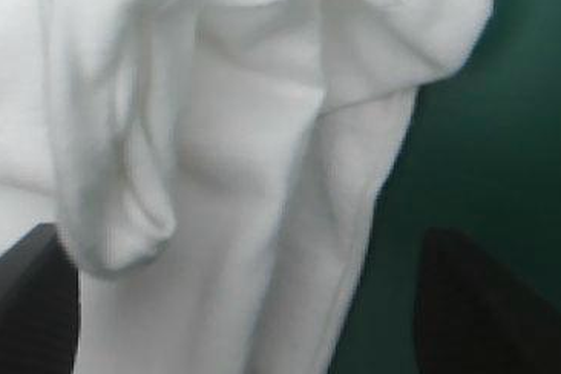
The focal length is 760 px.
The white T-shirt at (212,89): nearer than 0.05 metres to the end effector's fingertips? Return a boolean. -> true
